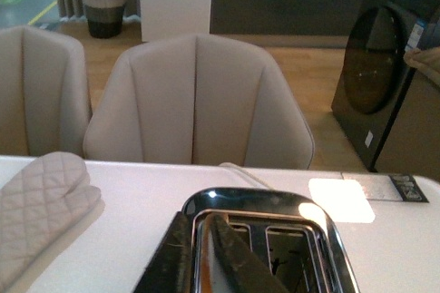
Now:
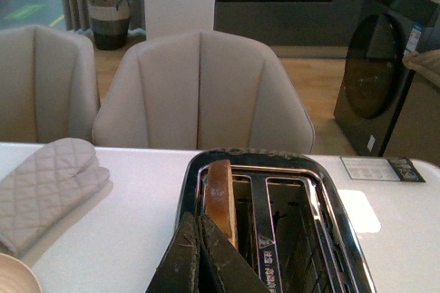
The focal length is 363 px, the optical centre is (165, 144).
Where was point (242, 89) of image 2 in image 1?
[240, 97]
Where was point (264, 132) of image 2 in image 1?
[262, 142]
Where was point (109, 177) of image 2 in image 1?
[100, 196]
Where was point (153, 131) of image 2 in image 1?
[147, 141]
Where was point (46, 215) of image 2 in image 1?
[33, 243]
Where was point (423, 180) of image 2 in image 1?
[426, 201]
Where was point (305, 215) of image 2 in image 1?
[306, 266]
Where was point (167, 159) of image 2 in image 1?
[161, 175]
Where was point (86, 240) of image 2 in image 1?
[76, 270]
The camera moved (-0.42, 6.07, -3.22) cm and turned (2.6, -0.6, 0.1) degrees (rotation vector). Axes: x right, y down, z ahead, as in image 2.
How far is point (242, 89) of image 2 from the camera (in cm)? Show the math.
Match in image 1: (240, 97)
Lens distortion: small
With the camera's turn undone = (240, 97) rotated by (-2.6, 0.6, -0.1) degrees = (244, 113)
Shift in y = 113 − 89 = 24 px
Pixels from centre = 113 − 144 = -31 px
Depth = (focal length × move down − pixels from centre × move ahead) ÷ shift = (363 × 6.07 − (-31) × (-3.22)) ÷ 24 = (2203.41 − 99.82) ÷ 24 = 2103.59 ÷ 24 = 87.6 cm
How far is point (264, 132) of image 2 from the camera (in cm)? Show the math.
Match in image 1: (262, 142)
Lens distortion: small
With the camera's turn undone = (262, 142) rotated by (-2.6, 0.6, -0.1) degrees = (266, 158)
Shift in y = 158 − 132 = 26 px
Pixels from centre = 158 − 144 = 14 px
Depth = (focal length × move down − pixels from centre × move ahead) ÷ shift = (363 × 6.07 − 14 × (-3.22)) ÷ 26 = (2203.41 − (-45.08)) ÷ 26 = 2248.49 ÷ 26 = 86.5 cm
